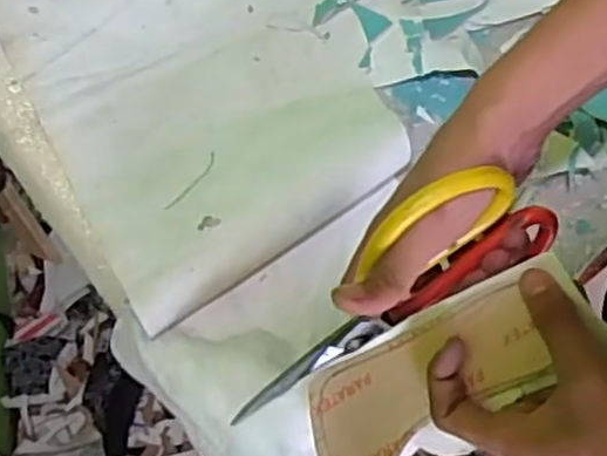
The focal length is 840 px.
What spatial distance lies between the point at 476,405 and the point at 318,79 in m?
0.283

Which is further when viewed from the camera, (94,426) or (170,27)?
(94,426)

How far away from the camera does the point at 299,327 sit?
56.2cm

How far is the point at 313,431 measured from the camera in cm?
48.4

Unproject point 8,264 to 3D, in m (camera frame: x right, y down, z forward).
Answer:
(-0.463, 0.056, 1.353)

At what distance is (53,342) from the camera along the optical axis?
126.5 centimetres

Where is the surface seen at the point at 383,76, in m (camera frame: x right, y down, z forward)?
(0.060, -0.113, 0.622)

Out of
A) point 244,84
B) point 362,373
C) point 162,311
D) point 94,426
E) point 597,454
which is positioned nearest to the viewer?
point 597,454

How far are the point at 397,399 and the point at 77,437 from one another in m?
0.838

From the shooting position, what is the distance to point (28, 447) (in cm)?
117.5

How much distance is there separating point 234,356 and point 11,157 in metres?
0.235

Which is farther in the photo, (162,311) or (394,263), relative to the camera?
(162,311)

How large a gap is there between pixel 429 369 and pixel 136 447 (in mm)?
849

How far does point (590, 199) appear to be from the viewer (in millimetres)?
592

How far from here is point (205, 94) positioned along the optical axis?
24.55 inches

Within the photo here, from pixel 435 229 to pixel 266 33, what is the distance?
0.284 m

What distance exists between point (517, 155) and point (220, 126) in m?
0.252

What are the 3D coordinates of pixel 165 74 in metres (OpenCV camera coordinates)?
(-0.103, -0.115, 0.628)

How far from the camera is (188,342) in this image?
0.548 m

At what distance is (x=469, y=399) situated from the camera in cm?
44.7

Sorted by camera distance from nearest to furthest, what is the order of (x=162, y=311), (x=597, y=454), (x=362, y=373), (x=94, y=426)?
(x=597, y=454)
(x=362, y=373)
(x=162, y=311)
(x=94, y=426)

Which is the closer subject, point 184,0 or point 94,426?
point 184,0

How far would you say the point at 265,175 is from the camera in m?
0.581
